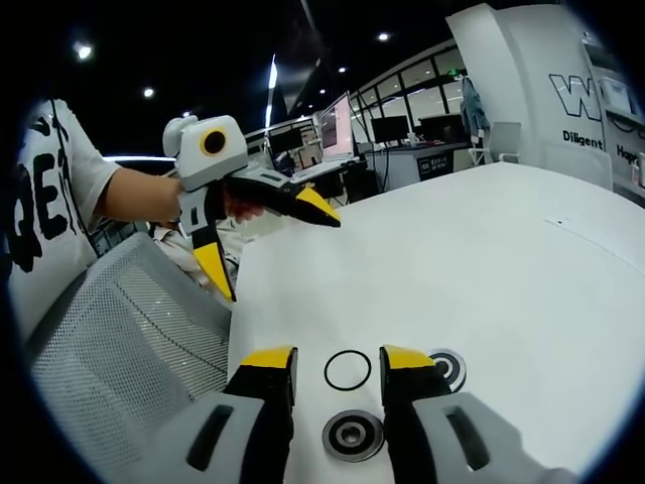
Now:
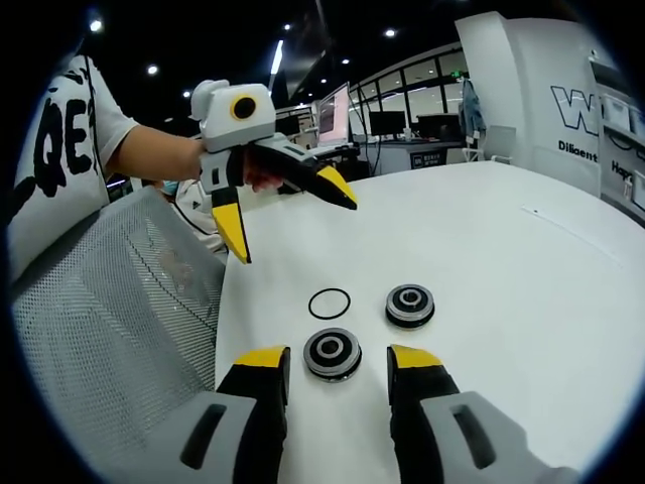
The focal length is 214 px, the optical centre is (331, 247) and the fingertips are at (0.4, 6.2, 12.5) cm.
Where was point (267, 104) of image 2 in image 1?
[237, 136]
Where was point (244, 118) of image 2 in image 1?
[215, 153]
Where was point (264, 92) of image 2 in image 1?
[233, 124]
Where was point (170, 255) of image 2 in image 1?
[172, 305]
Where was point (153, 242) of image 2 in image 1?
[151, 294]
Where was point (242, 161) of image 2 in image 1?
[222, 194]
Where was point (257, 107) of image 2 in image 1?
[227, 140]
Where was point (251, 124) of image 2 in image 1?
[223, 158]
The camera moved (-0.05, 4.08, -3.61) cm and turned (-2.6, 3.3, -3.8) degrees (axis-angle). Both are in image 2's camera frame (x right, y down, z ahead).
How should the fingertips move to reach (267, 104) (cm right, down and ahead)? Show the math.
Match in image 1: (237, 136)
Lens distortion: too large to triangulate
Depth by eye: about 17.1 cm
Right of the camera: about -6.4 cm
Down from the camera: about -14.3 cm
Offset = (right, down, depth) - fingertips = (-6.4, -14.3, 17.1) - (0.4, 6.2, 12.5) = (-6.8, -20.5, 4.6) cm
Would closing now pinch that exact spot? no
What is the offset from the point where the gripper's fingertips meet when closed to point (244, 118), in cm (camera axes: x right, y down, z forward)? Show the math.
Match in image 1: (215, 153)
Lens distortion: too large to triangulate
Depth by eye: about 16.5 cm
Right of the camera: about -8.4 cm
Down from the camera: about -12.4 cm
Offset = (right, down, depth) - fingertips = (-8.4, -12.4, 16.5) - (0.4, 6.2, 12.5) = (-8.8, -18.6, 4.0) cm
Would closing now pinch that exact spot? no
